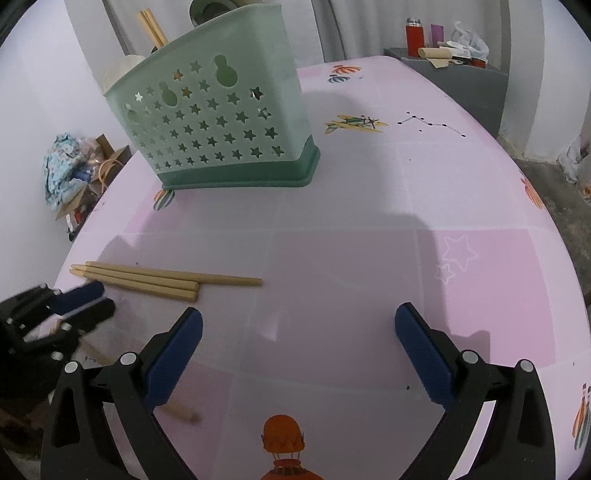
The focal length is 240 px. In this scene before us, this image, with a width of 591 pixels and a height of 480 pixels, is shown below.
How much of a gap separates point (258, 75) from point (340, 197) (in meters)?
0.106

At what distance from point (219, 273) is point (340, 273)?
0.082 m

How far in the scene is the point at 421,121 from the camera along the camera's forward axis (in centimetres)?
22.2

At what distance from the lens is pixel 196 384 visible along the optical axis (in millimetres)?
115

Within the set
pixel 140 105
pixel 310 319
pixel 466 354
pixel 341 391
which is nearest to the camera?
pixel 466 354

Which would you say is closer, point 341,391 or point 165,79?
point 341,391

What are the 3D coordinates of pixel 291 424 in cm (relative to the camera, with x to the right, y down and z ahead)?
(-0.2, 9.2, 9.3)

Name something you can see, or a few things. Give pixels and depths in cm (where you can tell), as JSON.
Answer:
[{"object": "grey side table", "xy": [455, 76], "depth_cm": 68.3}, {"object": "single chopstick", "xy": [180, 413], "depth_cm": 10.4}, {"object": "red flask", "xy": [414, 35]}, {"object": "green star-punched basket", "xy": [222, 122], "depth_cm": 16.4}]

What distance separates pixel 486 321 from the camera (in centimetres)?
9.7

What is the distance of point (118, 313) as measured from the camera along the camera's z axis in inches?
6.27

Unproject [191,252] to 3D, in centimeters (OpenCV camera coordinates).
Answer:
(-8.3, 1.0, 18.0)

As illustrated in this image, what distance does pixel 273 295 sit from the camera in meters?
0.142

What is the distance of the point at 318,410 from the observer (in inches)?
3.77

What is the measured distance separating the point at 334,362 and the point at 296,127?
15.9 cm

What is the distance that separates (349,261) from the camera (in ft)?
0.472

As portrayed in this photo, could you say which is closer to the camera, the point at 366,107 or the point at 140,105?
the point at 140,105

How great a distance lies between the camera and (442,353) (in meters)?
0.066

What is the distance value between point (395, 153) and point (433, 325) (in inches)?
6.13
